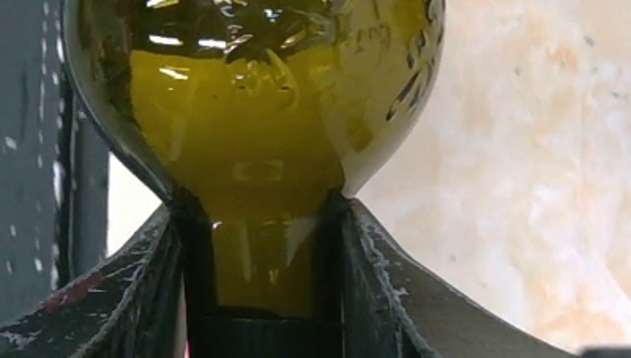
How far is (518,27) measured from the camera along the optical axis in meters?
0.314

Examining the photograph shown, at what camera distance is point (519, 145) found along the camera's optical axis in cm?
31.6

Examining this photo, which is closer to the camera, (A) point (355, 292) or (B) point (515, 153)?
(A) point (355, 292)

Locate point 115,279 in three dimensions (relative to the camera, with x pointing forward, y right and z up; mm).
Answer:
(96, -28, -14)

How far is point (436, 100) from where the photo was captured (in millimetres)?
314

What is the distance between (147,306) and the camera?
0.087 meters

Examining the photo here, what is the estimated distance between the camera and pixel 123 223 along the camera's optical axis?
0.310m

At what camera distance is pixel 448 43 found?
0.314 meters

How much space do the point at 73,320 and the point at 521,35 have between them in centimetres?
27.7

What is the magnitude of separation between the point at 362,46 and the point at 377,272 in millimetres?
36

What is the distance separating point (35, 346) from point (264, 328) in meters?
0.051

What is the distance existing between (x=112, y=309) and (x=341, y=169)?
1.91 inches

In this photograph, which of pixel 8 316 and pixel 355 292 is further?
pixel 8 316

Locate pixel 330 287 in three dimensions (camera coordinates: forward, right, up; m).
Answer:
(0.125, 0.002, -0.019)

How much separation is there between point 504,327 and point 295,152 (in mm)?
45

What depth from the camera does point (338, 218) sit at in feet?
0.417

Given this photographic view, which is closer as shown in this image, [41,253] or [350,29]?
[350,29]

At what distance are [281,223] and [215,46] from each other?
0.108 ft

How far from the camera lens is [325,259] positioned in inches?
4.89

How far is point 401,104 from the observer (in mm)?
120

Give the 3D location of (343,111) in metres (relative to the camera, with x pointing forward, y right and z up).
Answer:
(0.113, 0.004, 0.011)
